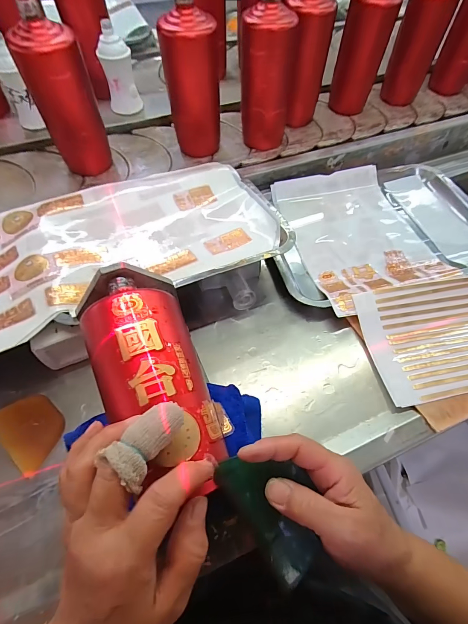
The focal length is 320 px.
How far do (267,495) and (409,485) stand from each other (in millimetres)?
806

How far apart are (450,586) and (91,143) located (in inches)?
26.44

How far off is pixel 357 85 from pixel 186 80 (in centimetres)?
34.9

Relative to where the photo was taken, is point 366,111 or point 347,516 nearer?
point 347,516

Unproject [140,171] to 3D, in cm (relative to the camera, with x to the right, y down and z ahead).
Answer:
(-15.8, -23.5, 58.6)

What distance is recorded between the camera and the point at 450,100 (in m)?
0.73

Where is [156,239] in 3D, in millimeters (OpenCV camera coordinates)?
(-101, -92, 440)

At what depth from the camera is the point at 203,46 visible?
49.4 centimetres

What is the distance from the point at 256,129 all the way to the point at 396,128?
29.8 cm

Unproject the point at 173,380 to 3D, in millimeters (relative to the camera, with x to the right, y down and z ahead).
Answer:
(-45, 53, 235)

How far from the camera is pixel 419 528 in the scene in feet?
2.40

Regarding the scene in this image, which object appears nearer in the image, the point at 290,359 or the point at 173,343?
the point at 173,343

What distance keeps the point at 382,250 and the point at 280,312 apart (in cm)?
19.9

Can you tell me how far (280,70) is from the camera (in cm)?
53.2

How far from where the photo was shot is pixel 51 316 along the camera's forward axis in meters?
0.35

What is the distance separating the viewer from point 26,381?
0.37 metres

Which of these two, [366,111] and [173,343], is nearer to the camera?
[173,343]

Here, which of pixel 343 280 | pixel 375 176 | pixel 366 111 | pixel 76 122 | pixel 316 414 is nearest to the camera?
pixel 316 414

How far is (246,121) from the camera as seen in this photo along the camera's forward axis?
1.950ft

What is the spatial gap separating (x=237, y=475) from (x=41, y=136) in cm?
67.7

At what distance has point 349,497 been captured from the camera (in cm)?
19.9

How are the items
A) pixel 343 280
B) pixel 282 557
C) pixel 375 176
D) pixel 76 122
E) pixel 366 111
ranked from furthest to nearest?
pixel 366 111
pixel 375 176
pixel 76 122
pixel 343 280
pixel 282 557

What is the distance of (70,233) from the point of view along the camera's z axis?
0.44 meters
